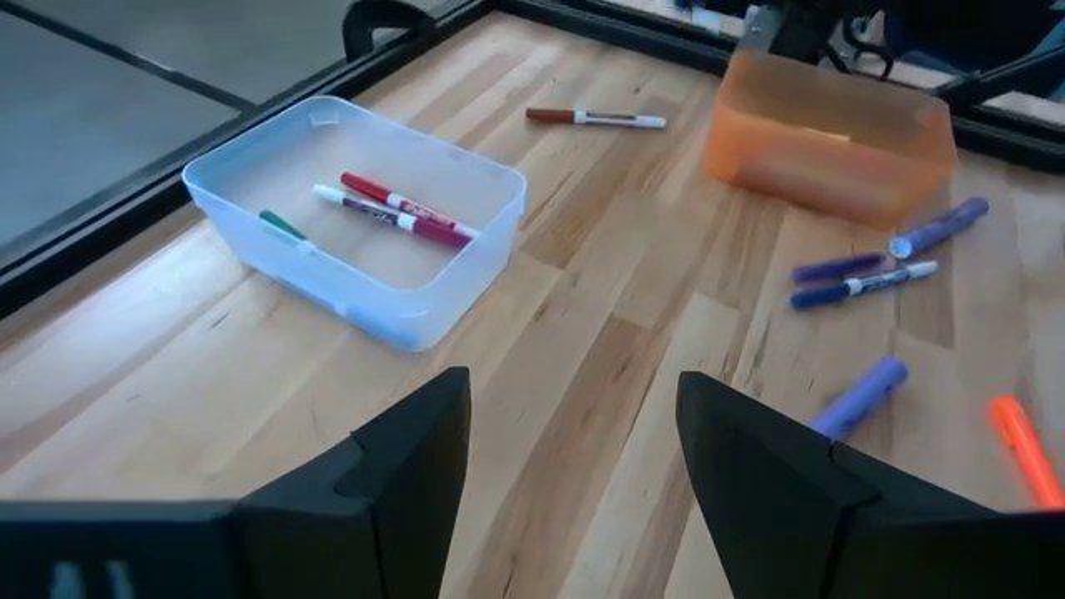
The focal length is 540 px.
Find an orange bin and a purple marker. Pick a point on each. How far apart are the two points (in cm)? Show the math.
Orange bin: at (834, 140), depth ≈ 41.8 cm
Purple marker: at (837, 418), depth ≈ 30.6 cm
Offset in the image plane ≈ 20.2 cm
Depth offset = 41.8 - 30.6 = 11.2 cm
Distance = sqrt(offset in the image plane^2 + depth offset^2) = sqrt(20.2^2 + 11.2^2) = 23.1 cm
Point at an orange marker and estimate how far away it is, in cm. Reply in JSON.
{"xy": [1010, 423], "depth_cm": 32.1}
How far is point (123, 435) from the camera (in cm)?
28.1
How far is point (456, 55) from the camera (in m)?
0.60
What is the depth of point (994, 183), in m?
0.52
